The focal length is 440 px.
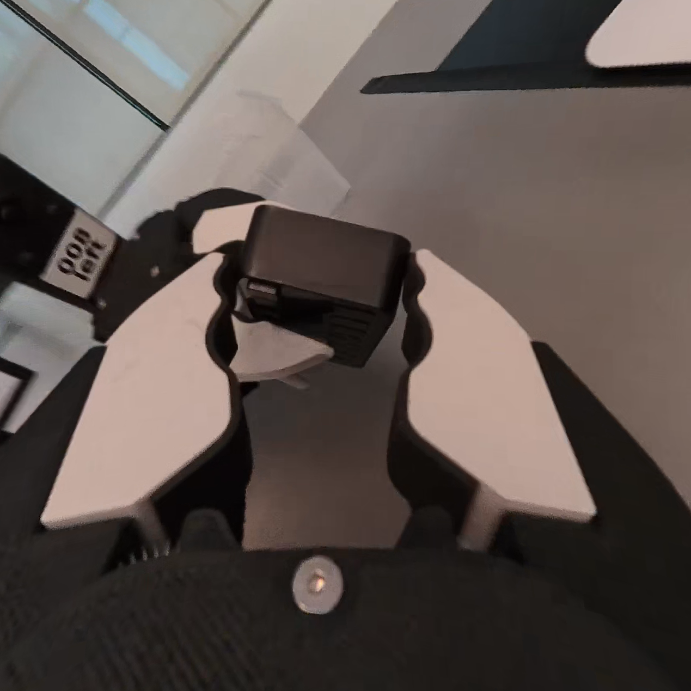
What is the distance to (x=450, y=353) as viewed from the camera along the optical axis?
0.298 ft

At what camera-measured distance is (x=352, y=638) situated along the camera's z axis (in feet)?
0.169

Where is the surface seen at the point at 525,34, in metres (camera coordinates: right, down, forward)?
(0.138, -0.241, 0.309)

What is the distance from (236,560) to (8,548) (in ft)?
0.103

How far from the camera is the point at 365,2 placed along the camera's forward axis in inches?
94.59

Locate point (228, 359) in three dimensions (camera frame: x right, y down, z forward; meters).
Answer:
(-0.029, 0.002, 0.108)

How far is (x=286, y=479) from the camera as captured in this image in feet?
0.891

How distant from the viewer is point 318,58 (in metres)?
2.468

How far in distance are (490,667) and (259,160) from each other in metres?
0.354

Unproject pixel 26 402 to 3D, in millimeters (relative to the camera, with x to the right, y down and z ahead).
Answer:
(-1760, 284, 2402)

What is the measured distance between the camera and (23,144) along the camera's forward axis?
7.228 feet

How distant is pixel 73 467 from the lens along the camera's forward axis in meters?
0.069

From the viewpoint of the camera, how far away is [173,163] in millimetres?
2459

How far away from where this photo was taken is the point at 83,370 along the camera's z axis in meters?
0.084
